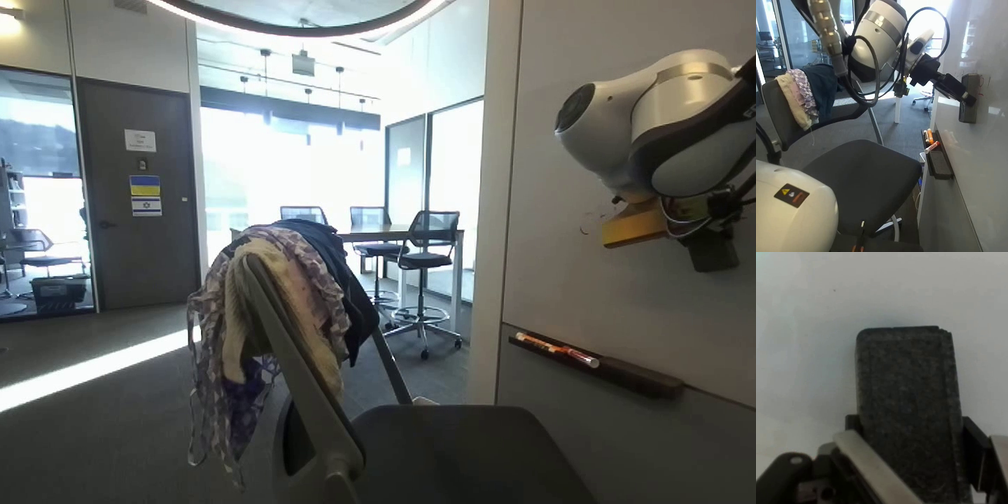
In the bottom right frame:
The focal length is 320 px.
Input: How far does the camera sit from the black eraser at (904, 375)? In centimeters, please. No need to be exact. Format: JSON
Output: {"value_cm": 15}
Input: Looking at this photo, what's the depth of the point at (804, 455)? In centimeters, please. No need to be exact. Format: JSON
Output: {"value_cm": 11}
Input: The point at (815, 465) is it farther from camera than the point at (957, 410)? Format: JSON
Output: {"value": false}
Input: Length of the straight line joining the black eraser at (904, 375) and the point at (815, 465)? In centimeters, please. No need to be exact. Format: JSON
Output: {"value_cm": 6}
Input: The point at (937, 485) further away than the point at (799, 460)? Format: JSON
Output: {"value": true}
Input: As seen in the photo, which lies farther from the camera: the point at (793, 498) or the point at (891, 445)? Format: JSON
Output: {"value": "point at (891, 445)"}
